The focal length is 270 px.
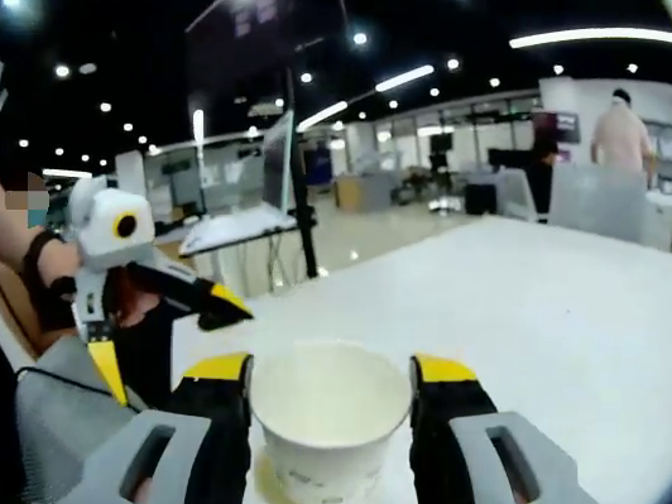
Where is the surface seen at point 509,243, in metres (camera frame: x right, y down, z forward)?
(0.538, -0.021, 0.708)

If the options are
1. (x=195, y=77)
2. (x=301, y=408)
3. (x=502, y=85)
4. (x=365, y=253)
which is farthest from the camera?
(x=502, y=85)

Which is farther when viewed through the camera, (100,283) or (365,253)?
(365,253)

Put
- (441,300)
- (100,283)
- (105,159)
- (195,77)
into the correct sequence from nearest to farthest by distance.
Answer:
(100,283), (441,300), (195,77), (105,159)

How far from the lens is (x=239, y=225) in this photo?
64.2 centimetres

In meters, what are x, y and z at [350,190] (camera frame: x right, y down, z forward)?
(0.309, -1.295, 5.531)

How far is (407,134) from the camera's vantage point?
560.3 cm

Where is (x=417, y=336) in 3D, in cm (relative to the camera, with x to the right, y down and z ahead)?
(12.5, 13.1, 38.7)

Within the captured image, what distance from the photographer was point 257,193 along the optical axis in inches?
247.99

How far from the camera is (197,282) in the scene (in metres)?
0.250

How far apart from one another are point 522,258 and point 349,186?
513.6cm

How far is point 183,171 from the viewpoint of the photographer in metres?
5.739

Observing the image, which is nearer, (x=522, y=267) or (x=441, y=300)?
(x=441, y=300)

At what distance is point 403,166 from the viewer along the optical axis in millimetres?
5859

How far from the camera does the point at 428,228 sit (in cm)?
402.0

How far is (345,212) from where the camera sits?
5.824 meters

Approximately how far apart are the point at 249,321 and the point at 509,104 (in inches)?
247.27

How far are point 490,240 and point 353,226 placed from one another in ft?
12.884

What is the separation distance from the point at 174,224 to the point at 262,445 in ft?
6.698

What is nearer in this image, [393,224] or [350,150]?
[393,224]

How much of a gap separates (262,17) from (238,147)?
245.49 inches

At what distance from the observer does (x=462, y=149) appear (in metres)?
5.278

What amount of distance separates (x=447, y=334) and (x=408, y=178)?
5740 mm
